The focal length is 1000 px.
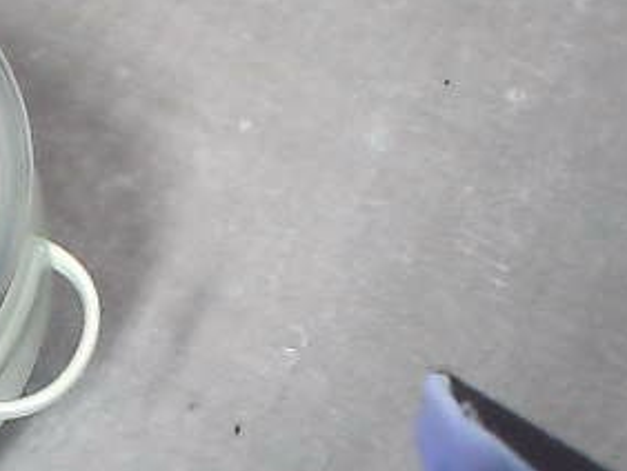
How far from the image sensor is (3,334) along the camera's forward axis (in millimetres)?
357

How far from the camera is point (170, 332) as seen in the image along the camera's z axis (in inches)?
19.52

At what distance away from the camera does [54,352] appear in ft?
1.570

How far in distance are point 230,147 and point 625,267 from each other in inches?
8.61

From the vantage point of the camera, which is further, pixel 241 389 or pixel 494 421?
pixel 241 389

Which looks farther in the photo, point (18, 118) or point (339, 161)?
point (339, 161)

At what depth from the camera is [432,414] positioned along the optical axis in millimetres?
133

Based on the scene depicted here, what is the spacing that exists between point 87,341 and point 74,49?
0.776ft

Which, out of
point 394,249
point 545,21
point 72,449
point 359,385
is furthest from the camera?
point 545,21

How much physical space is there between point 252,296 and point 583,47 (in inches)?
10.08

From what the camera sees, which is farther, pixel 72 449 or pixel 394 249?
pixel 394 249

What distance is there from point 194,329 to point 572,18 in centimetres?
30.1

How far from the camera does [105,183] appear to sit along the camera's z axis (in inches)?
20.38

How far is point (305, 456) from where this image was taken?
48.7cm

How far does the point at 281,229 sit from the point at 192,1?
5.88 inches

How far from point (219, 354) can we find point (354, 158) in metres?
0.135

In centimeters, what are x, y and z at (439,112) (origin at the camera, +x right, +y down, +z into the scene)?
(7.0, -7.0, 57.6)

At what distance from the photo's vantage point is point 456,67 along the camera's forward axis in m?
0.590

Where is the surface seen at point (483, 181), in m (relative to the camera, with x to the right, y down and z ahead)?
(0.092, -0.030, 0.565)

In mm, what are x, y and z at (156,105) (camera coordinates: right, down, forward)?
(-85, -72, 542)

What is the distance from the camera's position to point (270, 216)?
1.742 ft

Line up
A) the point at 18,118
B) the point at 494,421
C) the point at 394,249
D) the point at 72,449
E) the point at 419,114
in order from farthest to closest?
the point at 419,114, the point at 394,249, the point at 72,449, the point at 18,118, the point at 494,421

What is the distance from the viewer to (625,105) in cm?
60.2
